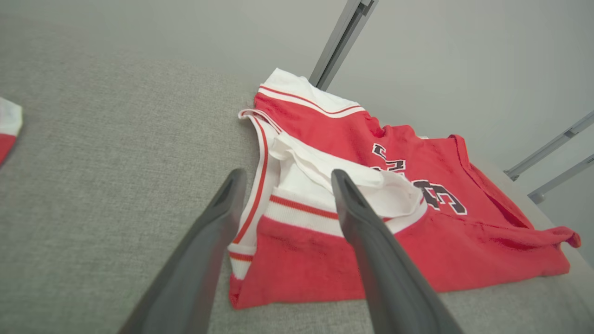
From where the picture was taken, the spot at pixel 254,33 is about 537 millimeters away.
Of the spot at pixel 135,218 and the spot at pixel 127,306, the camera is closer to the spot at pixel 127,306.
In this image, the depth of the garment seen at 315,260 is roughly 140 millimeters.
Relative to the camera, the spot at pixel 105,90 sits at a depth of 193 millimeters.
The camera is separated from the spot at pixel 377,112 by 734 millimeters.
